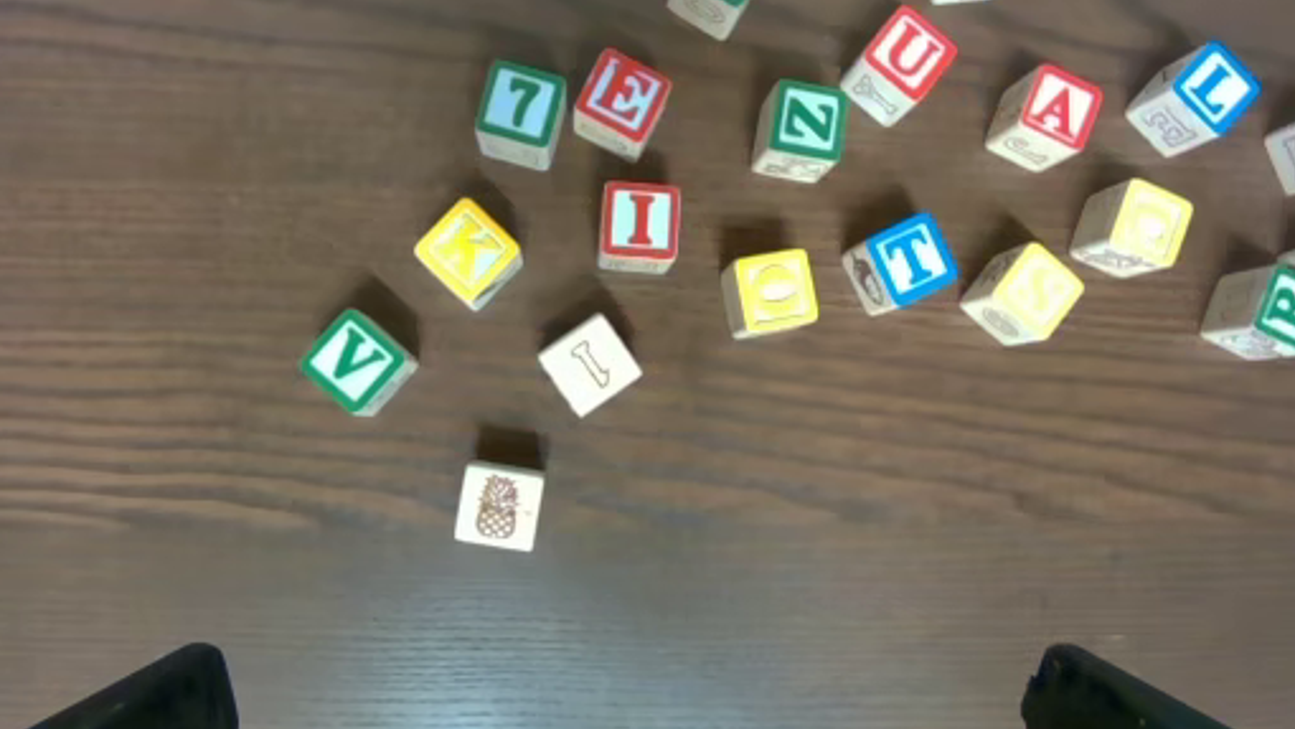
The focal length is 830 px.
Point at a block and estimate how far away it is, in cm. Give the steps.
Pixel: (524, 97)
Endpoints: (510, 160), (532, 69)
Size in the image = sqrt((532 - 510)^2 + (160 - 69)^2) = 94 px
True size: about 3.6 cm
Depth = focal length * true size / size in the image = 830 * 3.6 / 94 = 31.8 cm
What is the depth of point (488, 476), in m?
0.316
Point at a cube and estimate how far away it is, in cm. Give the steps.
Pixel: (1049, 110)
Endpoints: (1001, 100), (1087, 139)
Size in the image = sqrt((1087 - 1001)^2 + (139 - 100)^2) = 94 px
True size: about 3.9 cm
Depth = focal length * true size / size in the image = 830 * 3.9 / 94 = 34.4 cm
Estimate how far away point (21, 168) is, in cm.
33.4
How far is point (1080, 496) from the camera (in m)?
0.367
